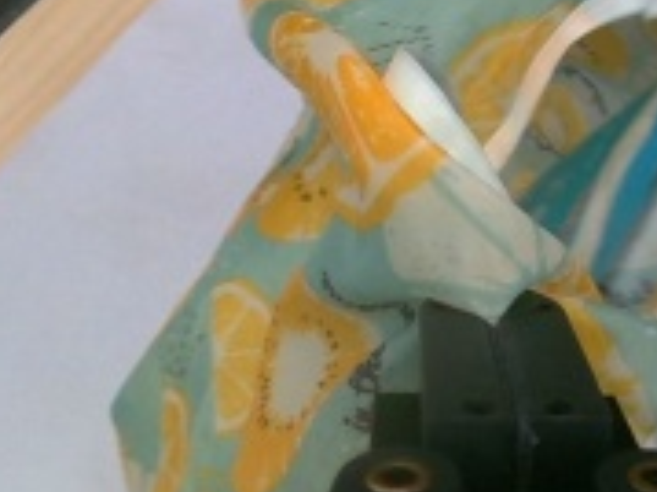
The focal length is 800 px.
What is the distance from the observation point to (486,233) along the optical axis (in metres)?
0.11

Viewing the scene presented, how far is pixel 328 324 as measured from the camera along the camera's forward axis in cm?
15.0

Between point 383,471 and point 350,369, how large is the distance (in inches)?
2.68

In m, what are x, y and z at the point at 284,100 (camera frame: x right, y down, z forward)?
(-0.024, -0.083, 0.470)

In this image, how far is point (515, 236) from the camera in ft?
0.36

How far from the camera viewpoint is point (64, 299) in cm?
40.1

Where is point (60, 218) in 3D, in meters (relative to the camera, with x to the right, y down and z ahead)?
(-0.135, -0.013, 0.423)

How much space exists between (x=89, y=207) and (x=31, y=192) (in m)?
0.03

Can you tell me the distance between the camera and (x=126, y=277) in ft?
1.34

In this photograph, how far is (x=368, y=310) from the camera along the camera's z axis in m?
0.14

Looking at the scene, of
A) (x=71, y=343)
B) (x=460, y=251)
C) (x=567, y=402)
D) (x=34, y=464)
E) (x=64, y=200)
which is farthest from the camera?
(x=64, y=200)

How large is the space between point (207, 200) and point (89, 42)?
13.1cm

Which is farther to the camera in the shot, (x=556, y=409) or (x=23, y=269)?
(x=23, y=269)

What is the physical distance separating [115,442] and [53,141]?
0.564ft

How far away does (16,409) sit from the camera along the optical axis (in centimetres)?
37.2

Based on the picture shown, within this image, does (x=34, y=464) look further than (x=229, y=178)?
No

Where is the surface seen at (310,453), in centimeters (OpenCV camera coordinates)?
(-0.3, 3.7, 14.0)

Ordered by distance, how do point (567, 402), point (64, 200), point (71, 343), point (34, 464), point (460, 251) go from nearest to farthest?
point (567, 402)
point (460, 251)
point (34, 464)
point (71, 343)
point (64, 200)

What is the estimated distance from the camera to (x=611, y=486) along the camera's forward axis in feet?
0.22

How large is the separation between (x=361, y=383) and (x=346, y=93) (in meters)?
0.05

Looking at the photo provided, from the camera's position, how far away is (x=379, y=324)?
13.8 cm

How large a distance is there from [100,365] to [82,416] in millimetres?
26
